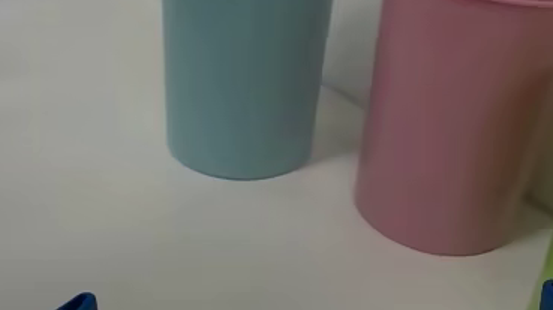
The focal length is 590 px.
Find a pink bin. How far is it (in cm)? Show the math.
Position in the image: (463, 78)
Edges: (372, 89), (544, 115)
Apparent span = √((544 − 372)² + (115 − 89)²) = 174 px
Physical span ≈ 13.2 cm
Depth = focal length × physical span / apparent span = 590 × 13.2 / 174 = 44.8 cm
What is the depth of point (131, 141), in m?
0.585
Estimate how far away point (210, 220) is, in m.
0.493
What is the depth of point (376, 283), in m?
0.450
